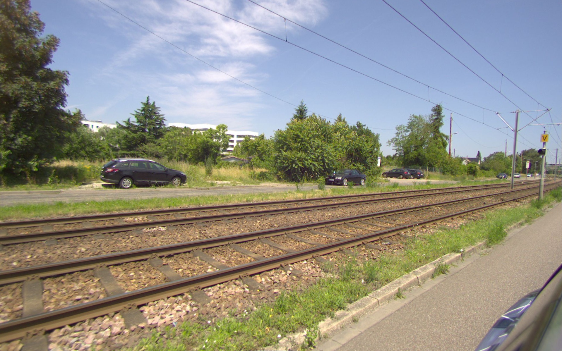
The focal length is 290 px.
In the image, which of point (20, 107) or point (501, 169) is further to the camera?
point (501, 169)

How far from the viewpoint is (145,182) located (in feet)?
51.6

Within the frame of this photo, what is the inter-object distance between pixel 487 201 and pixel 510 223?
727 cm

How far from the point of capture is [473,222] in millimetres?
8271

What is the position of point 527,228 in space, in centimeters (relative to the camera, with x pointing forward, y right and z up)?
(787, 676, -147)

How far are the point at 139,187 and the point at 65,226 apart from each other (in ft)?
31.1

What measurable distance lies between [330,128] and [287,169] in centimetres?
613

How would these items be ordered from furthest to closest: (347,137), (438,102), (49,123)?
(438,102), (347,137), (49,123)

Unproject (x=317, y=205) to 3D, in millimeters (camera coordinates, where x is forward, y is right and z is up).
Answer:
(10188, 1407, -1117)

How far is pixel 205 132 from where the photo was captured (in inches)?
2180

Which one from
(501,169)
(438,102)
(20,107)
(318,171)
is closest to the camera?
(20,107)

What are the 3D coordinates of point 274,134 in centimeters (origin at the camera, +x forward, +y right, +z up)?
(2355, -25, 290)

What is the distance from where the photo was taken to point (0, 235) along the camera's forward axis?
489 centimetres

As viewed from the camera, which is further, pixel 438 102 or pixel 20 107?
pixel 438 102

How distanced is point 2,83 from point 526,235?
19301 mm

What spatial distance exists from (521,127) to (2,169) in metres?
38.5

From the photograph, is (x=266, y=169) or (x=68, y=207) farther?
(x=266, y=169)

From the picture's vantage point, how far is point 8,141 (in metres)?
12.4

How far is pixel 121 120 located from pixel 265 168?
2768 inches

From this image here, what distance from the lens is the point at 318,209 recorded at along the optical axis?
9890 millimetres

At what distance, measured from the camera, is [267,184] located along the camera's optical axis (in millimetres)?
21211

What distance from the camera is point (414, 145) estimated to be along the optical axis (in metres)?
71.5

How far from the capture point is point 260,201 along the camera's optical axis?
10312 mm
